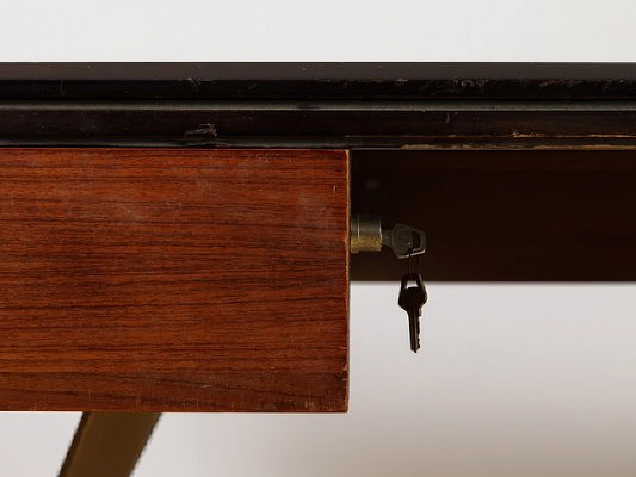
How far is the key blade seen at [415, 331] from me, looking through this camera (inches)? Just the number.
28.9

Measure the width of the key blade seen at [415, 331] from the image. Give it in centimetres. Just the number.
0.6

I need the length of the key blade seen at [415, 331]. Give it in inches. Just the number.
0.9

